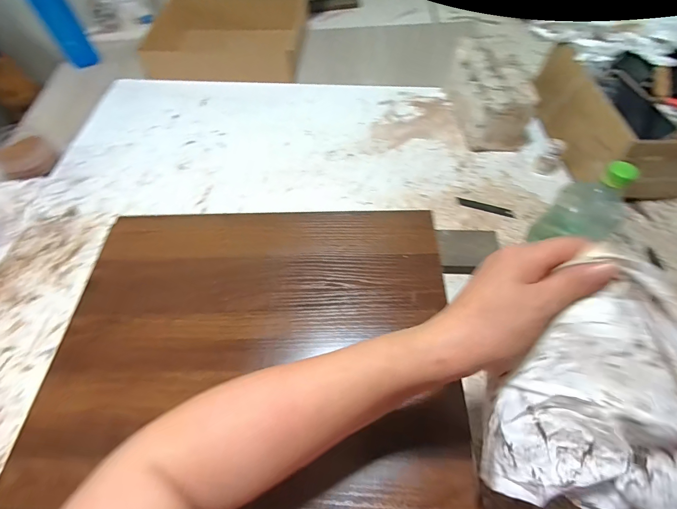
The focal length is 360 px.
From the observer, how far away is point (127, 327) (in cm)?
39.8

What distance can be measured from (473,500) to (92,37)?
1400 mm

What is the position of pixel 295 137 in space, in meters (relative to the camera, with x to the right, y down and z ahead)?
(-0.092, -0.247, 0.760)

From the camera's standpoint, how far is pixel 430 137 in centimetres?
74.3

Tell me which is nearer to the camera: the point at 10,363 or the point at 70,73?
the point at 10,363

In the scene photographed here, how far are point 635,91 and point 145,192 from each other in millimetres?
887

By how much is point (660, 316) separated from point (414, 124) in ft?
2.078

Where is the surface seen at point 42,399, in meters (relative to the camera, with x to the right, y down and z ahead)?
(-0.301, 0.148, 0.367)

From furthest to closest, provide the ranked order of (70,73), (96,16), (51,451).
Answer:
1. (96,16)
2. (70,73)
3. (51,451)

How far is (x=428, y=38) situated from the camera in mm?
960

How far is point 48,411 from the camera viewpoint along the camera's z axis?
1.174 ft

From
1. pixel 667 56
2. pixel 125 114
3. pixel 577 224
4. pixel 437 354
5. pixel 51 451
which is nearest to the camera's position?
pixel 437 354

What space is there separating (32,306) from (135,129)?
0.416 metres

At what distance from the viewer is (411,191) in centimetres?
66.9

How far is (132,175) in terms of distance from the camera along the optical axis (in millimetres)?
707

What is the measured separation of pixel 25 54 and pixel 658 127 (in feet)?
6.262

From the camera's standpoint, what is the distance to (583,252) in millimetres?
226

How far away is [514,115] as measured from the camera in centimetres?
63.8

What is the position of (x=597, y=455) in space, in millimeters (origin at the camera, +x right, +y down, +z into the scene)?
(165, 128, 230)

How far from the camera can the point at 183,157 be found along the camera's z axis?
0.733 metres

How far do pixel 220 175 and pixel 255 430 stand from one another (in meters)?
0.579

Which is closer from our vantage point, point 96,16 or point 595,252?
point 595,252

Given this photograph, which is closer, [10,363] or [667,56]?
[10,363]
